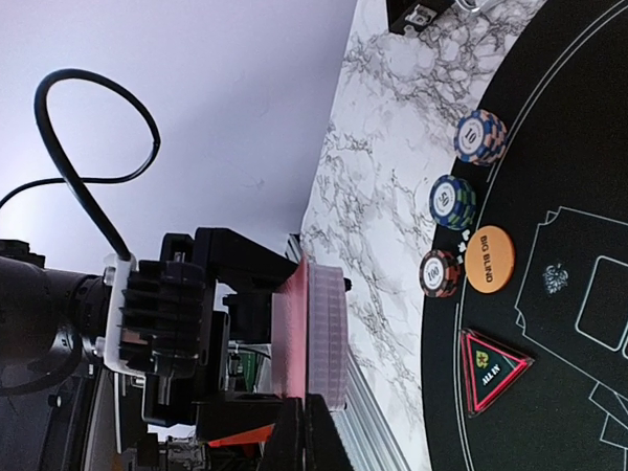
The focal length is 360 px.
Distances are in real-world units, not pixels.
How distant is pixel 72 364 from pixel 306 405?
0.516 feet

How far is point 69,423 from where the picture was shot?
383.2cm

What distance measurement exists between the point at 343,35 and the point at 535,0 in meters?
0.427

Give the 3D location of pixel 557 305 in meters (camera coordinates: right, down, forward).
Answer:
(0.150, 0.043, 0.186)

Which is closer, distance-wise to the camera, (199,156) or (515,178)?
(515,178)

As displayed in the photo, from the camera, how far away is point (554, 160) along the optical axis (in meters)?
0.196

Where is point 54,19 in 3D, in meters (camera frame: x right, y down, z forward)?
(-0.441, -0.369, 0.428)

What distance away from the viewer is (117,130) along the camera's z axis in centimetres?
56.5

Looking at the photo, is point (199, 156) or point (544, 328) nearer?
point (544, 328)

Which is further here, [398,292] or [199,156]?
[199,156]

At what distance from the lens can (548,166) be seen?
0.199 m

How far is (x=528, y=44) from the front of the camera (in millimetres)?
209

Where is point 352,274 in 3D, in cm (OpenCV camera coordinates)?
(5.0, 5.1, 46.6)

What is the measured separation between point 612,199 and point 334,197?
1.370 feet

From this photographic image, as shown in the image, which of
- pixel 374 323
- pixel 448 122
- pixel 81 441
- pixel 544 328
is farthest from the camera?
pixel 81 441

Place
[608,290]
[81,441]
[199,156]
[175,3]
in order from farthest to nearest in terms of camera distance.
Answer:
[81,441] > [199,156] > [175,3] > [608,290]

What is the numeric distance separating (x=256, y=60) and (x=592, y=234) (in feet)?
1.839

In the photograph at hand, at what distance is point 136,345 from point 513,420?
0.772 feet

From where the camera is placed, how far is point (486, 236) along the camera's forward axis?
0.813 feet

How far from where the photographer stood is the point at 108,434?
4.001 metres

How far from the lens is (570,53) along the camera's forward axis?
0.175 metres

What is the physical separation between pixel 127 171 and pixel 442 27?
0.576m

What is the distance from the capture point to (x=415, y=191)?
1.151ft
